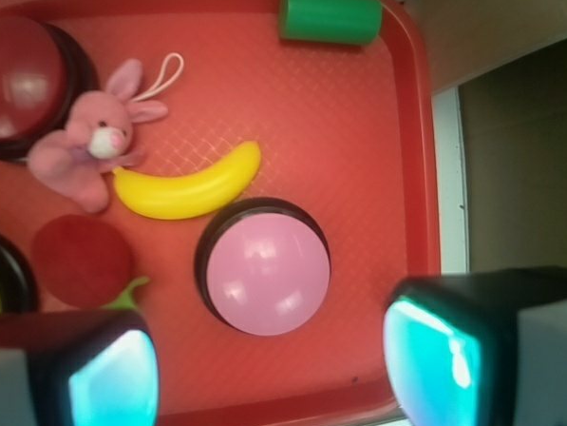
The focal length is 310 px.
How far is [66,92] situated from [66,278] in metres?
0.09

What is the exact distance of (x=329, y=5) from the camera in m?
0.18

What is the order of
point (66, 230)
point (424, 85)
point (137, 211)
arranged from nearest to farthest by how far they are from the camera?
point (66, 230) < point (137, 211) < point (424, 85)

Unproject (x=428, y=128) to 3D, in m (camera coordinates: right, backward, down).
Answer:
(0.096, -0.206, -0.056)

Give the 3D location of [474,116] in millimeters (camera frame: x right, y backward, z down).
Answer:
(139, -224, -70)

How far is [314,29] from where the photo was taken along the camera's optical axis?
18.4 cm

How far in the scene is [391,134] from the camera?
0.706 ft

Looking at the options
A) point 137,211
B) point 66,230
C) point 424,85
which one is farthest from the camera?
point 424,85

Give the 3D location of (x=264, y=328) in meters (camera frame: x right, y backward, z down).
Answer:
(-0.010, -0.170, 0.063)

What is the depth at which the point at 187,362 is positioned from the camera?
0.19 metres

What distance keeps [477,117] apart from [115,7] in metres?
0.25

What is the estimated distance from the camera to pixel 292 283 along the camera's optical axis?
17.0 cm

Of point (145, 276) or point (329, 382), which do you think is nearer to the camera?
point (145, 276)

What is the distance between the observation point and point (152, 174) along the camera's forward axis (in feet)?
0.60

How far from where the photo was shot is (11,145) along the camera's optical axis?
146 mm

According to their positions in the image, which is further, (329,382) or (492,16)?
(329,382)

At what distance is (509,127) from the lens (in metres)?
0.20

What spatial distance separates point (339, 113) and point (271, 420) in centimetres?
20.6

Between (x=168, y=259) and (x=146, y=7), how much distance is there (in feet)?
0.50

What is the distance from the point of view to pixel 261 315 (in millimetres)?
169

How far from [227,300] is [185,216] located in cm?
5.3

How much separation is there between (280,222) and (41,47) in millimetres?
151

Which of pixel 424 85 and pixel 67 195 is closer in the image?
pixel 67 195
